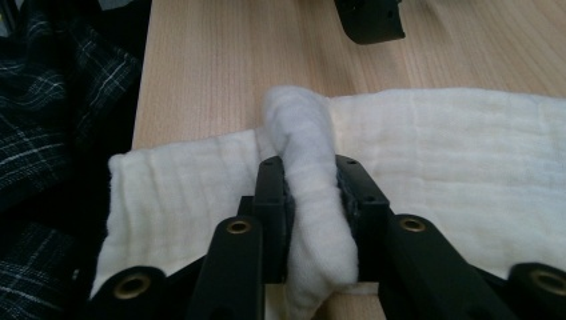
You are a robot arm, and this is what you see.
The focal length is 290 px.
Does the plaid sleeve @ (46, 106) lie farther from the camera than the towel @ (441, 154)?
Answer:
Yep.
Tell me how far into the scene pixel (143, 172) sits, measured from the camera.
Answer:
Pixel (143, 172) is at a depth of 9.5 cm.
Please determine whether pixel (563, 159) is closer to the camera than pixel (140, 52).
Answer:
Yep.
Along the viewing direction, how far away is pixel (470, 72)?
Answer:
The image puts pixel (470, 72) at a depth of 13.6 cm.
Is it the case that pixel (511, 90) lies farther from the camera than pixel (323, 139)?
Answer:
Yep.
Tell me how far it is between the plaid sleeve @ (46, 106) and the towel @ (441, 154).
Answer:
From the plaid sleeve @ (46, 106) to the towel @ (441, 154) it is 23.2 cm.
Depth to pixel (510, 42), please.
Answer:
The scene depth at pixel (510, 42) is 14.3 cm.
